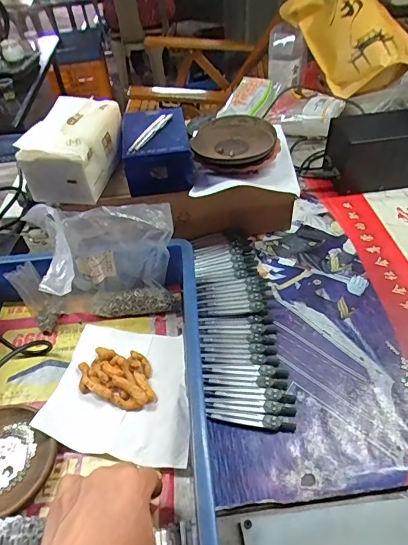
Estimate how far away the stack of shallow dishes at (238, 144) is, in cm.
61.1
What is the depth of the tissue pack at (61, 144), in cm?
58.3
